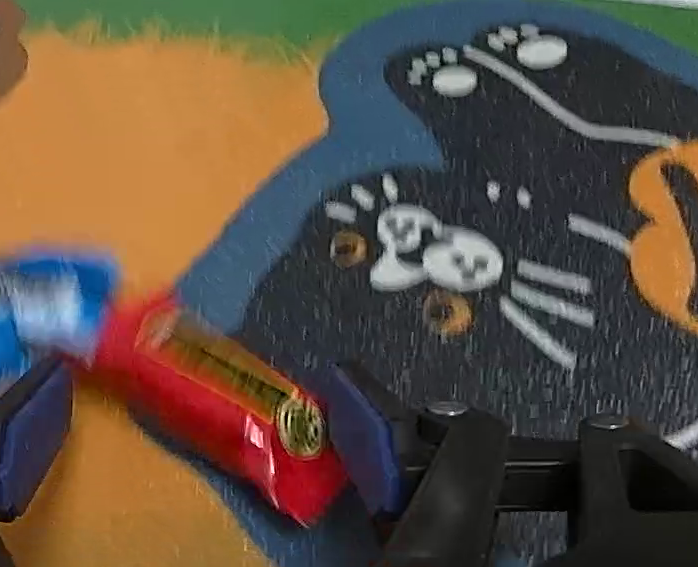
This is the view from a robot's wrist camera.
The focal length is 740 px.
Tell me the distance from the viewpoint to the blue packet at (16, 327). Answer: 164 mm
200 mm: is the red snack bar at (226, 397) farther than that from the camera? Answer: Nope
What margin of depth does the surface at (684, 52) have over the surface at (78, 397)? Answer: 76 mm
depth from camera for the surface at (105, 435) Answer: 178 mm
dist the red snack bar at (226, 397) to the blue packet at (16, 327)? Answer: 56 mm
The surface at (109, 348) is how far from the camera? Answer: 161 mm
How far does the camera sit from the surface at (286, 238)? Answer: 217 mm
What's the length of the vector from the surface at (78, 397) to the surface at (684, 52)? Answer: 244 mm
